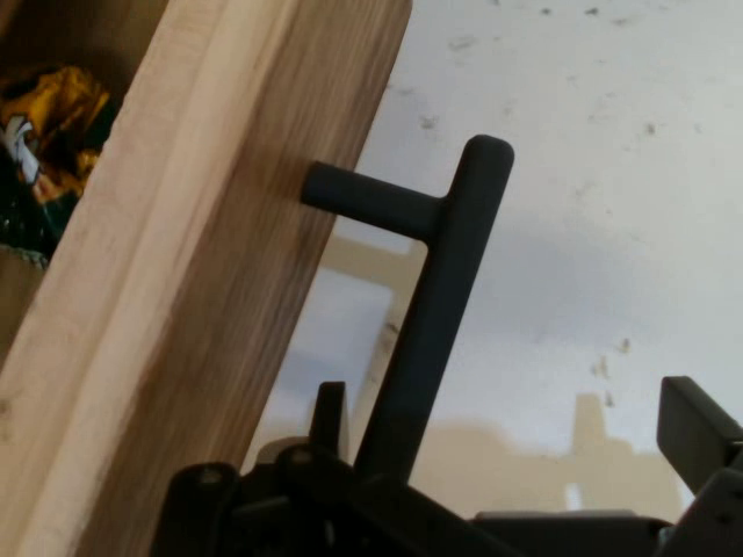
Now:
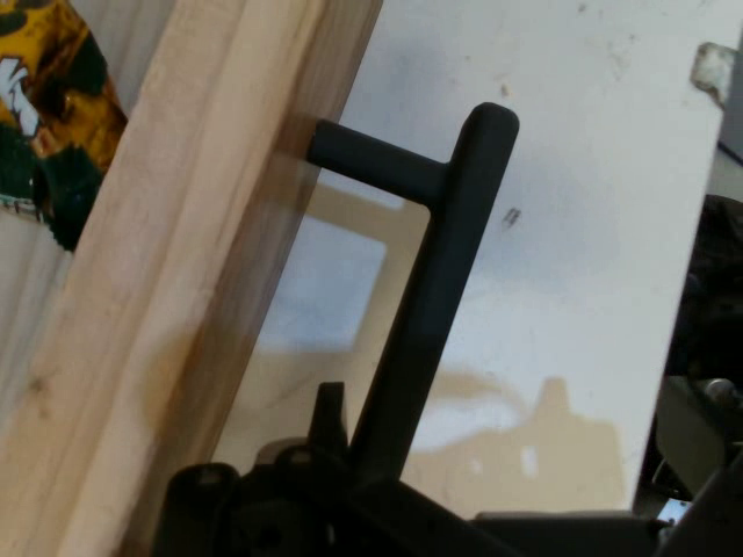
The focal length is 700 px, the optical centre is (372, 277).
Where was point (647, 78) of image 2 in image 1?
out of view
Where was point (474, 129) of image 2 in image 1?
moved
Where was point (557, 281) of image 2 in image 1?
out of view
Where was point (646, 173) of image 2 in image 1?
out of view
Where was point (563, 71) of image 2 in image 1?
out of view
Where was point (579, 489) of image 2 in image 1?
out of view
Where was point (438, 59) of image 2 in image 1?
out of view
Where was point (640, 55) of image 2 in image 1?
out of view
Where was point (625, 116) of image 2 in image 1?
out of view
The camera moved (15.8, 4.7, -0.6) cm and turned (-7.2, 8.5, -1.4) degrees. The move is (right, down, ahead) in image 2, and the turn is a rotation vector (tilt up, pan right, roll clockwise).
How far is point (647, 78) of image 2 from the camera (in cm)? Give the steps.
Same point in image 1: out of view, so can't triangulate
Depth by eye ≈ 27.7 cm
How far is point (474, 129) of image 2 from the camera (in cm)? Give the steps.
Same point in image 1: it moved, so can't triangulate
Depth by eye ≈ 17.6 cm
